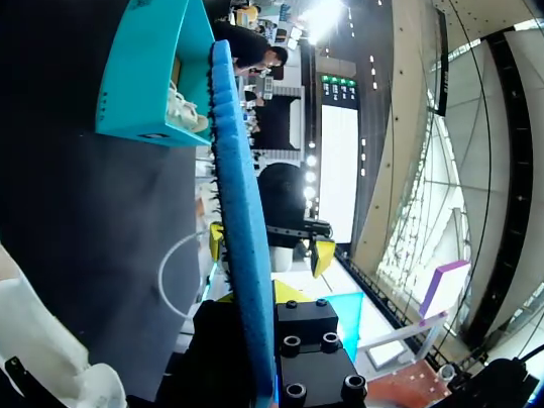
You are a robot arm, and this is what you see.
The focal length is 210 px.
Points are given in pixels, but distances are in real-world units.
**Question:** Between the point at column 179, row 142 and the point at column 178, row 101, how far is it? Use a full sentence.
**Answer:** The vector from the point at column 178, row 101 to the point at column 179, row 142 has a length of 14.0 cm.

**Question:** What is the depth value of the point at column 178, row 101? Use a full sentence.
**Answer:** Seen from the camera, the point at column 178, row 101 lies at a depth of 37.9 cm.

**Question:** Estimate depth: the point at column 209, row 290. Use a full sentence.
**Answer:** Looking through the camera, the point at column 209, row 290 is about 407.6 cm away.

**Question:** What is the depth value of the point at column 179, row 142? Use a full sentence.
**Answer:** Looking through the camera, the point at column 179, row 142 is about 49.9 cm away.

**Question:** Measure the point at column 209, row 290 to the point at column 347, row 189, straight line. Use a full sentence.
**Answer:** The point at column 209, row 290 and the point at column 347, row 189 sit about 515.4 cm from each other.

**Question:** Which is farther from the spot the photo was taken from, the point at column 347, row 189 or the point at column 118, row 142? Use a full sentence.
**Answer:** Comparing the point at column 118, row 142 and the point at column 347, row 189, the more distant object is the point at column 347, row 189.

**Question:** Tell me whether the point at column 115, row 125 is closer to the camera than the point at column 270, row 106. True or false?
**Answer:** True

